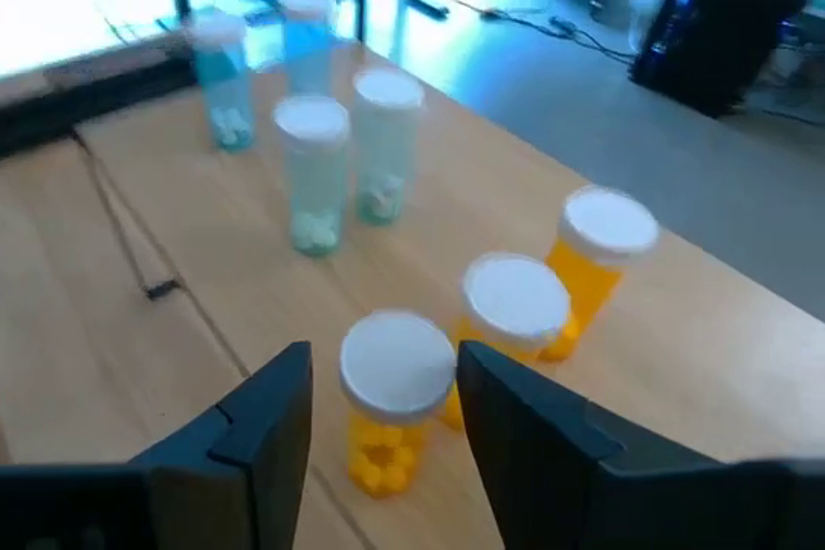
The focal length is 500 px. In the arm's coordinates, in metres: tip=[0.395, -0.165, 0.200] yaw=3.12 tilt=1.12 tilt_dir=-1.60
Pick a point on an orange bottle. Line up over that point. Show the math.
Orange bottle: pixel (396, 401)
Where the gripper would land: (393, 367)
Gap right in the picture ≈ 0.000 m
Gap up in the picture ≈ -0.008 m
Picture right, in the arm's axes = (cos(yaw), sin(yaw)) = (cos(3.12), sin(3.12)) = (-1.000, 0.022)
Picture up, in the arm's axes = (-sin(yaw), cos(yaw)) = (-0.022, -1.000)
Move = gap right × picture right + gap up × picture up = 0.000 × (-1.000, 0.022) + (-0.008) × (-0.022, -1.000) = (0.000, 0.008) m
New position = tip + move = (0.395, -0.165) + (0.000, 0.008) = (0.395, -0.157) m
Distance to move = √(0.000² + 0.008²) = 0.008 m
Lined up before moving (within 0.02 m)? 0.008 < 0.02, so yes
